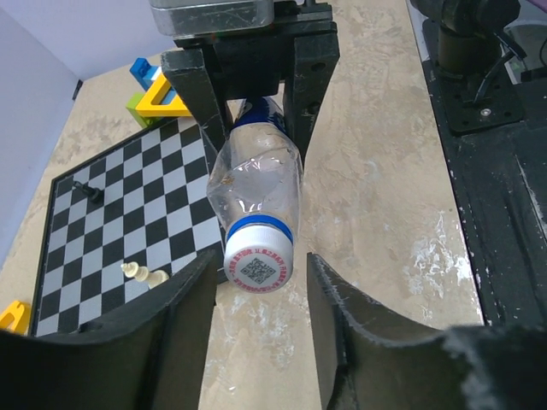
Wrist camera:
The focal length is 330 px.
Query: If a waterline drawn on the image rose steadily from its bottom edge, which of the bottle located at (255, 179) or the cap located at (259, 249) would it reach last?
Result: the bottle
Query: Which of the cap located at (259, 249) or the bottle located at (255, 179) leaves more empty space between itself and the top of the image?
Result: the cap
